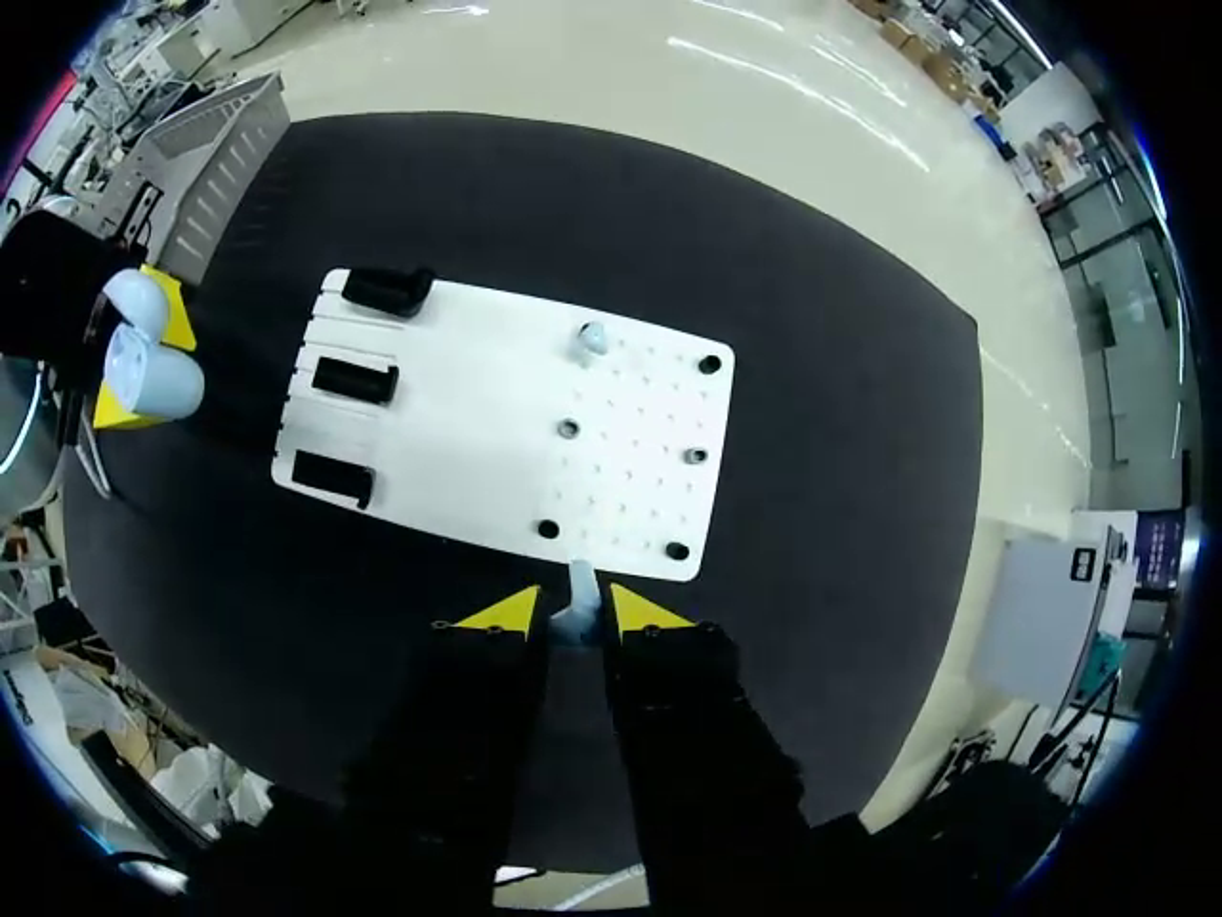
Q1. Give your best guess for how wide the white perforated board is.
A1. 16 cm

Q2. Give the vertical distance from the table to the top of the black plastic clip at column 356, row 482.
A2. 4 cm

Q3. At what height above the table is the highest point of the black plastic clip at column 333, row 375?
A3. 4 cm

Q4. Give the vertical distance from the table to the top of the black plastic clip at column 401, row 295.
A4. 4 cm

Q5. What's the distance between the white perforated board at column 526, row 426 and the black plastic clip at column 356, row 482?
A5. 11 cm

